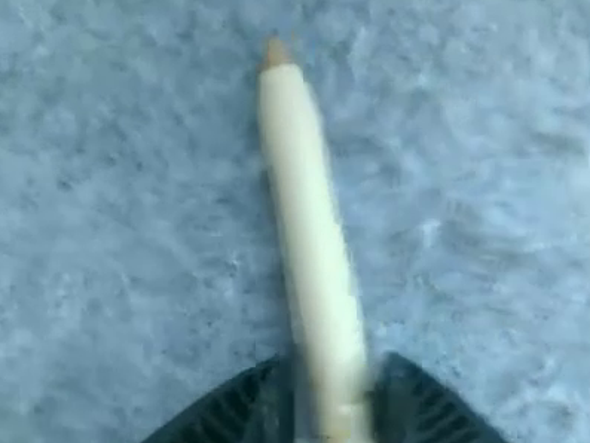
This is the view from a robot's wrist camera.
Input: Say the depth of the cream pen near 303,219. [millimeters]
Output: Depth: 119 millimeters.
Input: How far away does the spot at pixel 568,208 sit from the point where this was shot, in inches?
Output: Estimated at 4.8 inches.
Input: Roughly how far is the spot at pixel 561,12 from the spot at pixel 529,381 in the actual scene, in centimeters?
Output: Just about 6.9 centimeters.
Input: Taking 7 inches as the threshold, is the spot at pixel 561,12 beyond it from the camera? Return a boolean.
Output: false
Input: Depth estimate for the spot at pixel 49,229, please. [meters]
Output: Approximately 0.132 meters.
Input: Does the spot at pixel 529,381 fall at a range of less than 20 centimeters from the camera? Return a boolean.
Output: true
